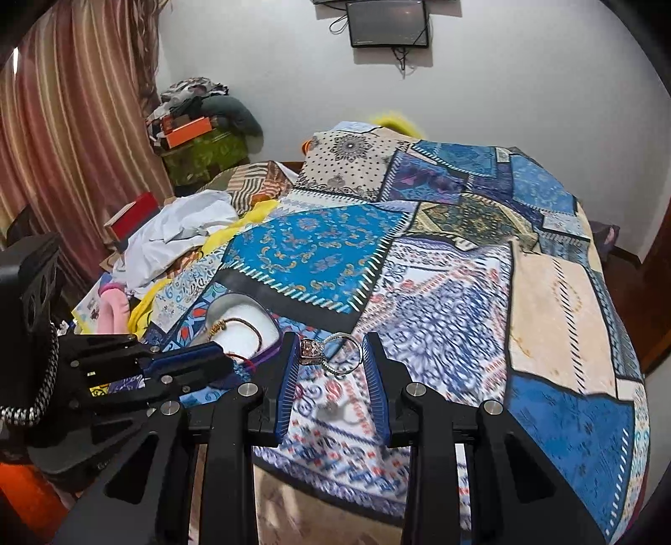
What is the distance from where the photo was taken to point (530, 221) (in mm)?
431

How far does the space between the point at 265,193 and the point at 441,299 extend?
893mm

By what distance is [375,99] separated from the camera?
1.162 meters

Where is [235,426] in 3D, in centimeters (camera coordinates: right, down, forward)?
(-2.6, 4.2, 6.1)

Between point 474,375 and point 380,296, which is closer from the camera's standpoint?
point 474,375

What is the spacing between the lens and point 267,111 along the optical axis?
4.666 ft

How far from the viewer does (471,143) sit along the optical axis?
44.01 inches

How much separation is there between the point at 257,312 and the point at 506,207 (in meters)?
0.487

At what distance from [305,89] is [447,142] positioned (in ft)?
2.870

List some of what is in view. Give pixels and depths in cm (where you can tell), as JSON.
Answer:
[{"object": "box", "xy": [241, 323], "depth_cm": 25.7}, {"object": "curtain", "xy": [63, 147]}, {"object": "patchwork blue cloth", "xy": [319, 252], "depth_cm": 35.2}, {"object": "silver ring", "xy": [342, 354]}]

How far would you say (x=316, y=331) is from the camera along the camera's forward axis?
26.8 cm

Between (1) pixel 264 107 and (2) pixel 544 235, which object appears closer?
(2) pixel 544 235

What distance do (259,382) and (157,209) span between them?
1276 millimetres

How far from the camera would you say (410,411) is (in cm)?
7.1

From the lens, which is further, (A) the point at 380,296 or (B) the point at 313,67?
(B) the point at 313,67

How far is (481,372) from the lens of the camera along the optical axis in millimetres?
168

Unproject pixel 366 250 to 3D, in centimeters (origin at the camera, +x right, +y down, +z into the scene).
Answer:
(5.3, -3.6, 34.2)

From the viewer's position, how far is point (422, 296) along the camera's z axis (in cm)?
25.1
